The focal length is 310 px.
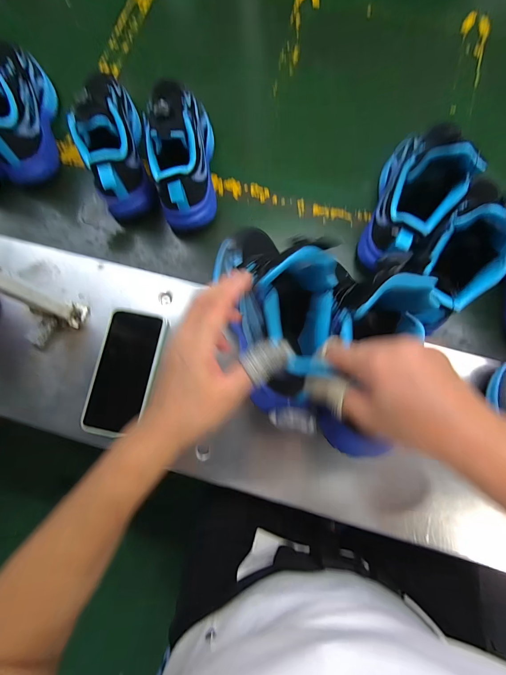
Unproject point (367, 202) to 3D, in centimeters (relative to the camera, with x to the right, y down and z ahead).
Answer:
(17.6, -20.7, 48.0)

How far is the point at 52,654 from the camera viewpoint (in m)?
0.229

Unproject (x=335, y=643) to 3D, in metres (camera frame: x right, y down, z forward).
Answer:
(0.050, 0.187, 0.192)

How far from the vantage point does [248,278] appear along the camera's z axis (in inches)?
10.62

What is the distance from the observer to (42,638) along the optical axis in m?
0.219

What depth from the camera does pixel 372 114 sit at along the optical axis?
1.692 ft

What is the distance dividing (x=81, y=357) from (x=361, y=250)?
1.371 feet

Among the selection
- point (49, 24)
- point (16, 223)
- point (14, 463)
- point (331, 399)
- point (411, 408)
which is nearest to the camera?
point (411, 408)

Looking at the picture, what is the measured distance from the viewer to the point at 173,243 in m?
0.481

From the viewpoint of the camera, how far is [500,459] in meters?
0.185

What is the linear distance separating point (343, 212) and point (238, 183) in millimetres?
170

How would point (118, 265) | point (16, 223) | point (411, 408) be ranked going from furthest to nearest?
point (16, 223)
point (118, 265)
point (411, 408)

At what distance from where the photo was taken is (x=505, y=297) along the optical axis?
43.6 centimetres

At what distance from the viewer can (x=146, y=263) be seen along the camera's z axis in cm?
47.2

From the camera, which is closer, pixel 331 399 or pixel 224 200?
pixel 331 399

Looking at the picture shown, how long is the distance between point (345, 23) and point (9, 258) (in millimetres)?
684

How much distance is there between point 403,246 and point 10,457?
1.482 metres

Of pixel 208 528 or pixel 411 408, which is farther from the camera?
pixel 208 528

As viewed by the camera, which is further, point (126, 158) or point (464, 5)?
point (464, 5)

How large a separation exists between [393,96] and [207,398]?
0.596 metres

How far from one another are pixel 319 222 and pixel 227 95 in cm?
35.4

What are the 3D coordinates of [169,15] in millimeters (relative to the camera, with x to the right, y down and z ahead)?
(-219, -839, 819)

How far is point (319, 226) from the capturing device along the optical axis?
47.9 cm
